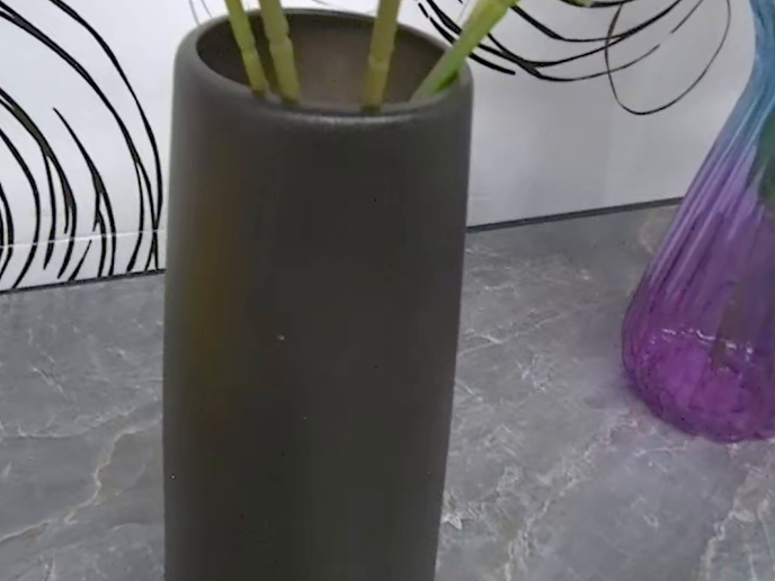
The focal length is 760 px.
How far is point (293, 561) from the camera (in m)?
0.20
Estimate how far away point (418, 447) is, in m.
0.21
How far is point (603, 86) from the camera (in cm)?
60.8
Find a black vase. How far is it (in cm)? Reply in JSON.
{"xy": [311, 386], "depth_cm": 17.7}
